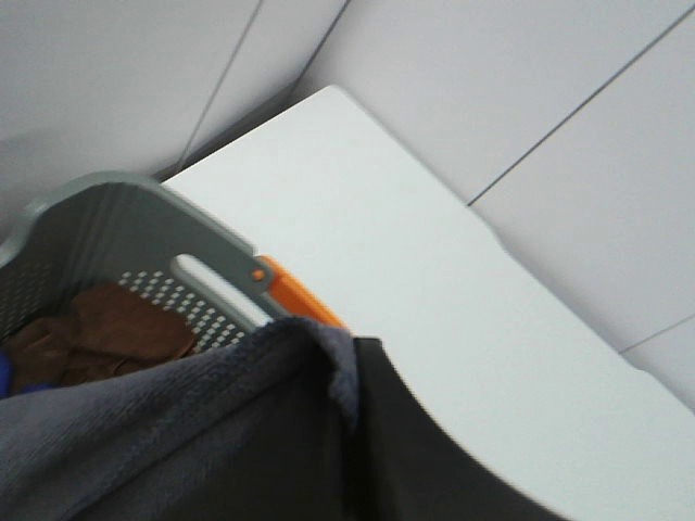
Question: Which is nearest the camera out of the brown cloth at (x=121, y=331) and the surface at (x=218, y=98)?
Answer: The brown cloth at (x=121, y=331).

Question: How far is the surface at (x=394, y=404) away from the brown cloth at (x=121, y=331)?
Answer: Approximately 39.0 cm.

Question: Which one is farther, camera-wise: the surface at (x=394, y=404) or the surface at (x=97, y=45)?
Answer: The surface at (x=97, y=45).

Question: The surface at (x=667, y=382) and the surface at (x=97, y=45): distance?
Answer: Approximately 99.3 cm.

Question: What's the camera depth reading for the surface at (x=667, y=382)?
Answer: Approximately 93.5 cm.

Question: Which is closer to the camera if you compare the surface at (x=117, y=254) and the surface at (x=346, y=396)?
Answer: The surface at (x=346, y=396).

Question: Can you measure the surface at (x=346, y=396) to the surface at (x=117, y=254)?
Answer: Approximately 38.3 cm.

